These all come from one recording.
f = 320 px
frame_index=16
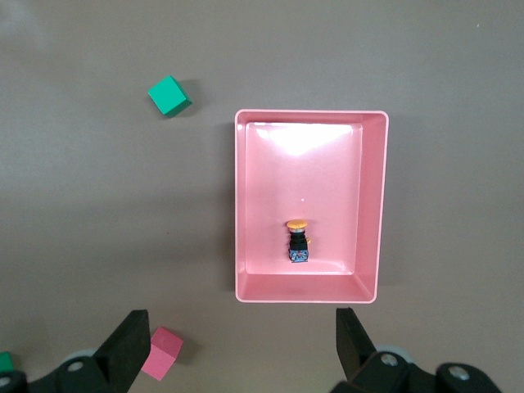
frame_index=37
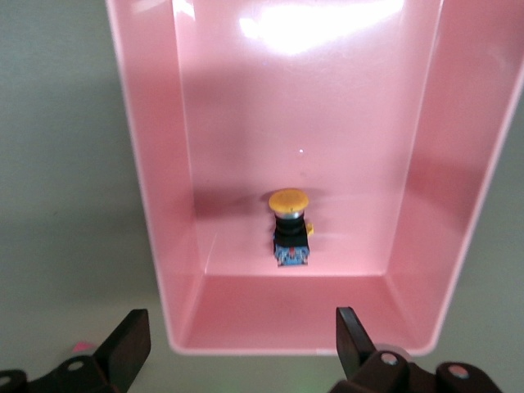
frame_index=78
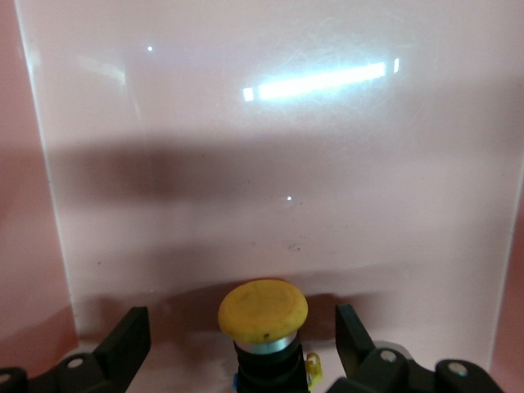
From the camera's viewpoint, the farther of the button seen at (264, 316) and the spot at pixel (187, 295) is the spot at pixel (187, 295).
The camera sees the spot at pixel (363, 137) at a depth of 13.7 centimeters.
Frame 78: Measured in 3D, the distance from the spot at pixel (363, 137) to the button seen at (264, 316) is 8.7 centimeters.
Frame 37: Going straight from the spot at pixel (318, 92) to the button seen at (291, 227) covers 12.9 centimeters.
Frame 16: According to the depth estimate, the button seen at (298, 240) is 59.4 centimeters from the camera.
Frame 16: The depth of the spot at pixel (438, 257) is 62.6 centimeters.
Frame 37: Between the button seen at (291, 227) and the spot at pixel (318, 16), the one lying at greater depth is the button seen at (291, 227).
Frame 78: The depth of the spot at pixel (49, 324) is 14.7 centimeters.
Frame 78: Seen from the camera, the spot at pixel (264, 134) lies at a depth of 13.7 centimeters.
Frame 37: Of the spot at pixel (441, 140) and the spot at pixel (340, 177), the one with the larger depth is the spot at pixel (340, 177).
